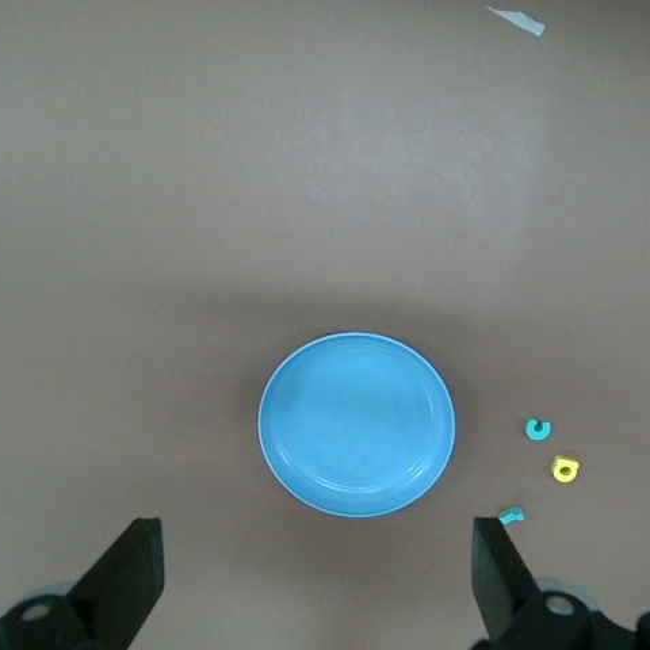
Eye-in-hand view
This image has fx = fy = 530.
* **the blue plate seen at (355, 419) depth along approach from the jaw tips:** 37.9 cm
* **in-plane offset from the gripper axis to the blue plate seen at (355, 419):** right: 1.3 cm, down: 6.3 cm
